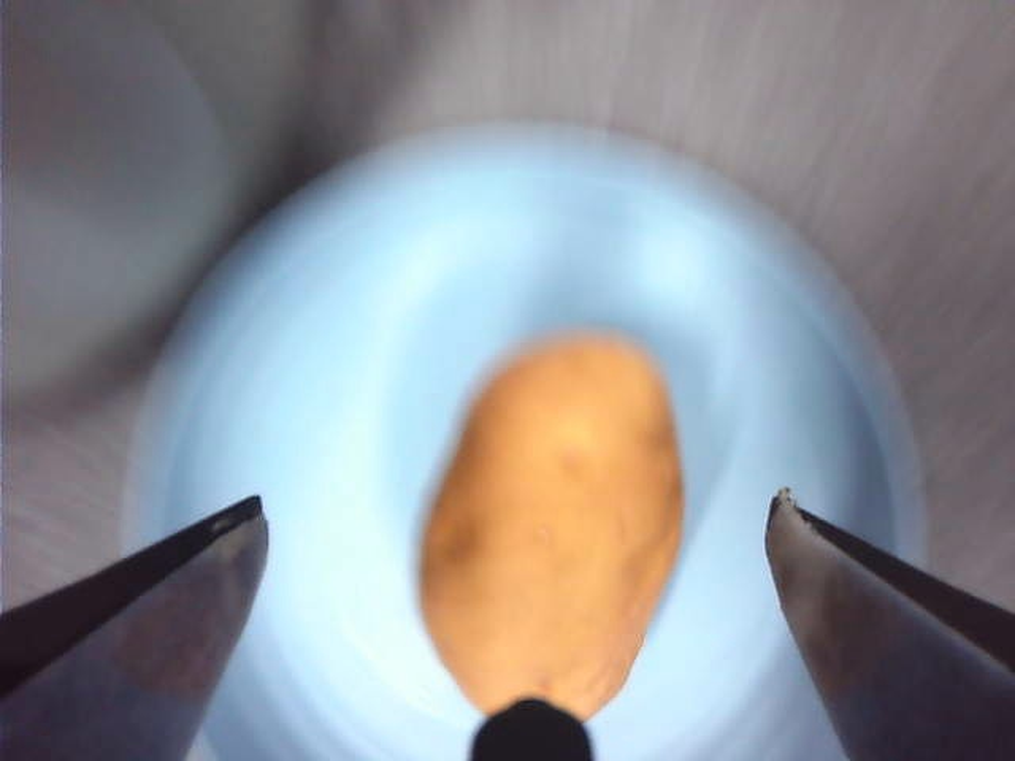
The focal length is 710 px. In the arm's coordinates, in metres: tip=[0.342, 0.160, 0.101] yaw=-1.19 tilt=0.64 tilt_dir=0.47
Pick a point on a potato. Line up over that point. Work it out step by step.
Potato: at (554, 523)
Going straight down, the gripper lands at: (526, 525)
Error right in the picture ≈ 0.005 m
Error up in the picture ≈ 0.000 m
Picture right, in the arm's axes = (cos(yaw), sin(yaw)) = (cos(-1.19), sin(-1.19)) = (0.372, -0.928)
Picture up, in the arm's axes = (-sin(yaw), cos(yaw)) = (0.928, 0.372)
Move = error right × picture right + error up × picture up = 0.005 × (0.372, -0.928) + 0.000 × (0.928, 0.372) = (0.002, -0.005) m
Goal = tip + move = (0.342, 0.160) + (0.002, -0.005) = (0.344, 0.155) m
Length of the move = √(0.002² + (-0.005)²) = 0.005 m
Already lined up (within 0.02 m)? 0.005 < 0.02, so yes
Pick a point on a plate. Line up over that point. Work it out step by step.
Plate: at (316, 397)
Going straight down, the gripper lands at: (526, 525)
Error right in the picture ≈ -0.068 m
Error up in the picture ≈ 0.041 m
Picture right, in the arm's axes = (cos(yaw), sin(yaw)) = (cos(-1.19), sin(-1.19)) = (0.372, -0.928)
Picture up, in the arm's axes = (-sin(yaw), cos(yaw)) = (0.928, 0.372)
Move = error right × picture right + error up × picture up = -0.068 × (0.372, -0.928) + 0.041 × (0.928, 0.372) = (0.013, 0.078) m
Goal = tip + move = (0.342, 0.160) + (0.013, 0.078) = (0.355, 0.238) m
Length of the move = √(0.013² + 0.078²) = 0.079 m
Already lined up (within 0.02 m)? 0.079 ≥ 0.02, so no
